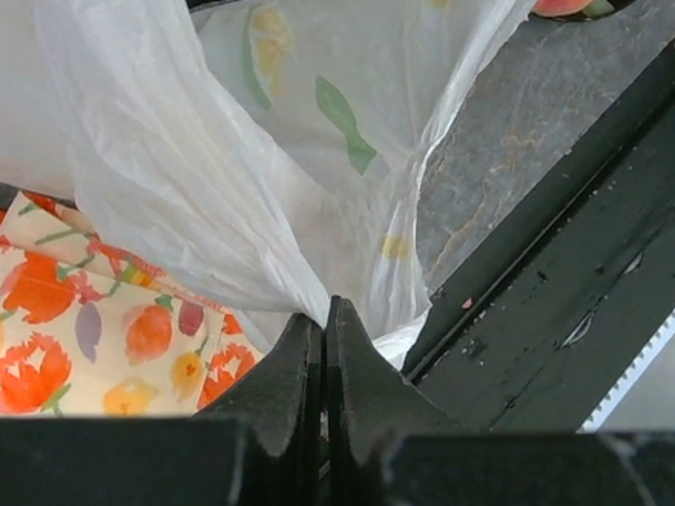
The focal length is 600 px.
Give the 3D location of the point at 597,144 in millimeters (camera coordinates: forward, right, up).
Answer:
(470, 204, 85)

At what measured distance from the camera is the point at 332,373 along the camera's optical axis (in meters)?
0.098

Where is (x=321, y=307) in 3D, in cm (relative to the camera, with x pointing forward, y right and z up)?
(13.3, -0.4, -1.2)

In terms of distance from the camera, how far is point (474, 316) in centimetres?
43.0

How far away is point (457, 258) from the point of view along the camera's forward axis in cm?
42.5

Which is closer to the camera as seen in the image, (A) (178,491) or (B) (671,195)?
(A) (178,491)

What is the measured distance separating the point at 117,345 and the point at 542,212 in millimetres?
312

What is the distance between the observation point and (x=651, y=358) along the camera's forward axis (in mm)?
464

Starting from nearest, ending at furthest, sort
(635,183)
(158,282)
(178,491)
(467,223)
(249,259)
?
1. (178,491)
2. (249,259)
3. (158,282)
4. (467,223)
5. (635,183)

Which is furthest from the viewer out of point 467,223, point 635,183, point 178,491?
point 635,183

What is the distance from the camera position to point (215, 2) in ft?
0.839

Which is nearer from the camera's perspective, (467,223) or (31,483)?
(31,483)

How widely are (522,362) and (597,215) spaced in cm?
12.8

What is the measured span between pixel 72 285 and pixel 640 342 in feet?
1.313

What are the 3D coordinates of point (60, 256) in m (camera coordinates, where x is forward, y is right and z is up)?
(0.328, -0.152, -0.002)

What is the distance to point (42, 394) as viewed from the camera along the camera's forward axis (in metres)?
0.317

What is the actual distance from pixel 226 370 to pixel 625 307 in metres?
0.303

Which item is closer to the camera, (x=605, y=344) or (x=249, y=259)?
(x=249, y=259)

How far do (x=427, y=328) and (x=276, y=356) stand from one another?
33.0 centimetres

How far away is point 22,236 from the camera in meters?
0.324

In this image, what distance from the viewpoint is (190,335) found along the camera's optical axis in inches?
13.77

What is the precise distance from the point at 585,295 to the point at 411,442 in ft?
1.483

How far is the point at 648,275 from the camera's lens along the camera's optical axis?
46.4 cm
